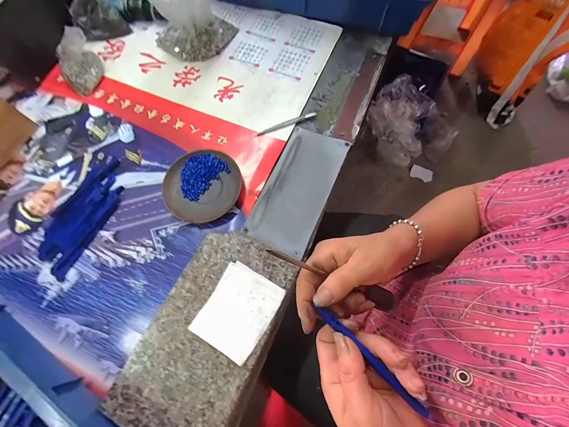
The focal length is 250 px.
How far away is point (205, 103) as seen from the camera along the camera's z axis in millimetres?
437

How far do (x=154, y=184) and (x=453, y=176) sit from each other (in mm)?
1341

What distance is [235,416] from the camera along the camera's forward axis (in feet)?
0.958

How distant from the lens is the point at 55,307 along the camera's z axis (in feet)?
1.102

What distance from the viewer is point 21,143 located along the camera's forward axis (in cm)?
41.5

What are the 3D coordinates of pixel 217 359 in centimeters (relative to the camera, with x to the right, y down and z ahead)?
(-7.7, 16.8, 29.1)

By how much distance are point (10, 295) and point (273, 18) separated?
630mm

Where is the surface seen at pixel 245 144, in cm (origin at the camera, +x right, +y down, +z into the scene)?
(-6.4, -11.1, 41.0)

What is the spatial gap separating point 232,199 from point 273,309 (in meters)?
0.161

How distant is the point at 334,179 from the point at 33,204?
1.506 feet

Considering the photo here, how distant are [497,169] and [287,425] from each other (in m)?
1.443

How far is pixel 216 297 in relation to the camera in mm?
309

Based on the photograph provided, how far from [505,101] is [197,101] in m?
1.326

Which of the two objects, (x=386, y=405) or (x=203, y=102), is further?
(x=203, y=102)

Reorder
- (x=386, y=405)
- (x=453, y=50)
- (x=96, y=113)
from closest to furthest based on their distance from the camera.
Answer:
1. (x=386, y=405)
2. (x=96, y=113)
3. (x=453, y=50)

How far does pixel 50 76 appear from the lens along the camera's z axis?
0.458 m

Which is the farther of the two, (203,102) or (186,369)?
(203,102)

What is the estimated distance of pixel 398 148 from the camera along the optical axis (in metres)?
1.133

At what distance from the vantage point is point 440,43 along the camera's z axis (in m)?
1.323

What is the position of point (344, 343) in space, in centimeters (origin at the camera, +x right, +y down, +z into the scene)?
(5.1, 11.0, 21.4)

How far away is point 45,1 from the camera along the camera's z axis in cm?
42.7

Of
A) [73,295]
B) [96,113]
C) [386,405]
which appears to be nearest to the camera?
[386,405]
